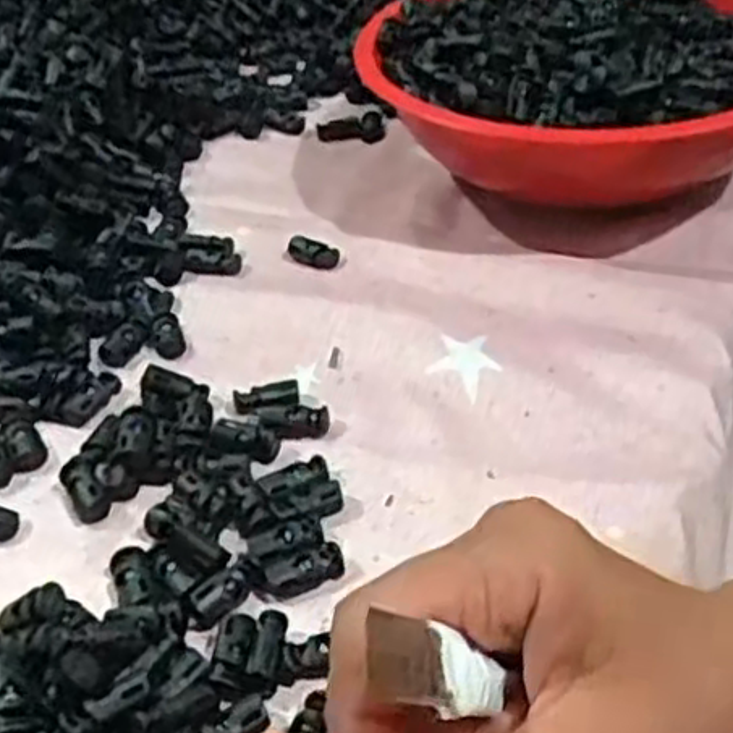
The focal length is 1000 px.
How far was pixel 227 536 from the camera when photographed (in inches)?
14.93

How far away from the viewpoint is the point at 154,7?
726 mm

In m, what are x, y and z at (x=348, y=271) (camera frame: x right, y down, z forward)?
(-0.008, -0.047, 0.500)

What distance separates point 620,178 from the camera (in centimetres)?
46.8

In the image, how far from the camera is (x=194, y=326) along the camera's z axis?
480 mm

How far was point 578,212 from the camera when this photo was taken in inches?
19.76

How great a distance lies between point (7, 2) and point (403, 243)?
32.0 centimetres

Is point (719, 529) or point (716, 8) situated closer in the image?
point (719, 529)

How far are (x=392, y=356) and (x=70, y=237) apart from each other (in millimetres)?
183

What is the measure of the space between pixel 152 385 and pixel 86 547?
0.247 feet

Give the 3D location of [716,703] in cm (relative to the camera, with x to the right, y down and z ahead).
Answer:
(7.9, 7.6, 21.9)

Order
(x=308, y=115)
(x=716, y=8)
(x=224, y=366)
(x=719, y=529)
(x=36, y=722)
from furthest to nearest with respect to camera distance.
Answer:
1. (x=308, y=115)
2. (x=716, y=8)
3. (x=224, y=366)
4. (x=719, y=529)
5. (x=36, y=722)

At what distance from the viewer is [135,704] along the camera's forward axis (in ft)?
1.008

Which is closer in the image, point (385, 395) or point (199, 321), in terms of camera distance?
point (385, 395)

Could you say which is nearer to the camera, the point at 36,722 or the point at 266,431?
the point at 36,722

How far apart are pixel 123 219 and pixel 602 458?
288 mm

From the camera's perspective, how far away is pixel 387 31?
21.55 inches

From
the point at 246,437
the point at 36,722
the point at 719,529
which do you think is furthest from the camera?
the point at 246,437

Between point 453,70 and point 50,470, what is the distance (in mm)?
269

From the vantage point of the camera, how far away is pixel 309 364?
17.73 inches

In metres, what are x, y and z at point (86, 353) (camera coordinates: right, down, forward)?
(-0.124, -0.006, 0.464)

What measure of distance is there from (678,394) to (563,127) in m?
0.131

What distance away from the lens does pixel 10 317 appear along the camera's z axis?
0.472m
